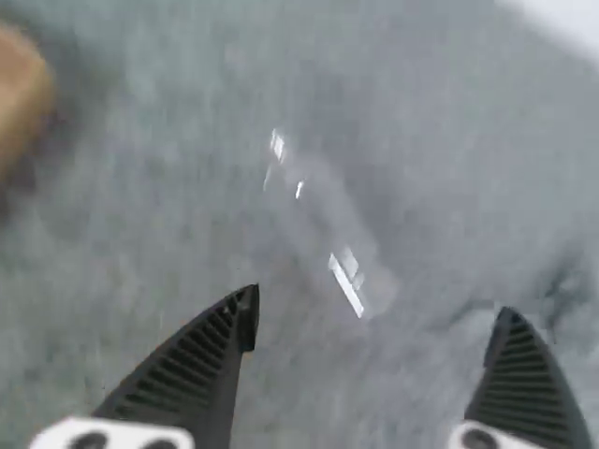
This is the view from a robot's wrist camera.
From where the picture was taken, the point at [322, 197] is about 0.28 m away.
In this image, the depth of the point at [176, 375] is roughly 0.09 m.
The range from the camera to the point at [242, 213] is 0.25 m.
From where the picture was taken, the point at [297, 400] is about 0.25 m away.
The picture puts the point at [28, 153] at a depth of 0.21 m.
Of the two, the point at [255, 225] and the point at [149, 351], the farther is the point at [255, 225].
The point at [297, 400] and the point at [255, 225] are 0.11 m apart.
